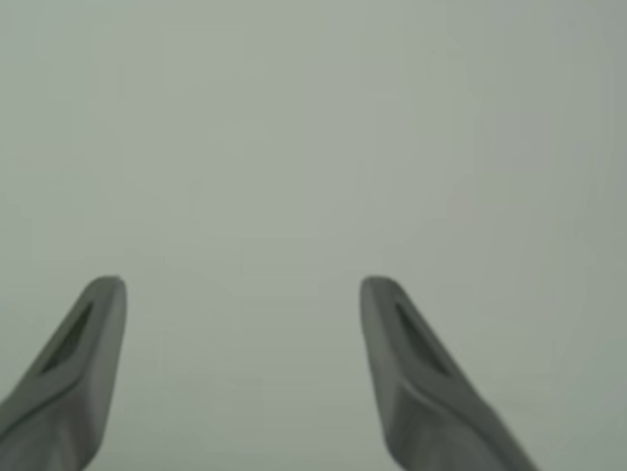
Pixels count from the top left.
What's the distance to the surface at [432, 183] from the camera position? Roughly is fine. Around 536 mm.
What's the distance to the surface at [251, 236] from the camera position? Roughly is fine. Around 556 mm.
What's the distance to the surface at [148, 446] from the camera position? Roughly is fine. Around 594 mm.
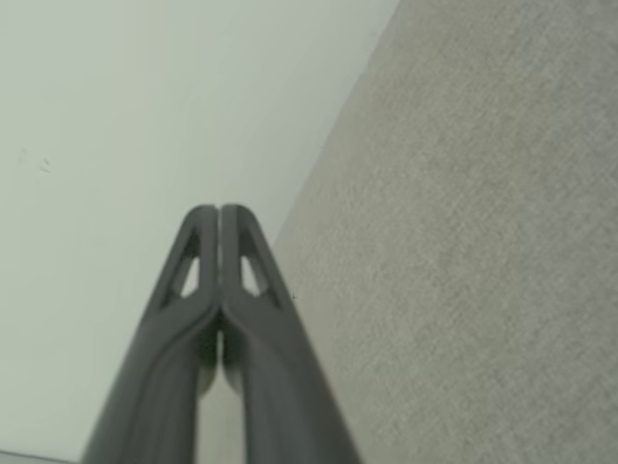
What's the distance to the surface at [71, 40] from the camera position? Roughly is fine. Around 555 mm.
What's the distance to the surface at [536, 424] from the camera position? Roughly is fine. Around 201 mm.
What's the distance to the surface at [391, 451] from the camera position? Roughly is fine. Around 267 mm.
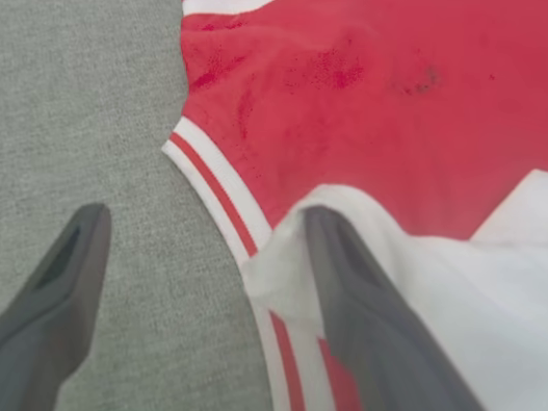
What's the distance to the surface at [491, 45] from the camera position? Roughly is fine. Around 216 mm.
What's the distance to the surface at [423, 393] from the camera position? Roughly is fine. Around 69 mm.
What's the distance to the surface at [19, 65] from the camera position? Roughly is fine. Around 204 mm.
